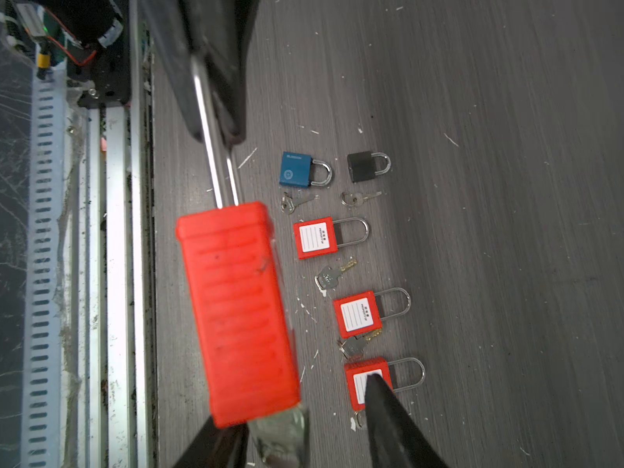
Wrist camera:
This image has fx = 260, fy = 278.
(1) How far laterally do the gripper fingers have to travel to be aligned with the aluminium rail at (116, 243)? No need to be exact.
Solution: 9 inches left, more or less.
(2) Along the approach vector, what's the offset from the TCP to the aluminium rail at (116, 243)? No need to be exact.
Solution: I'd say 8 inches.
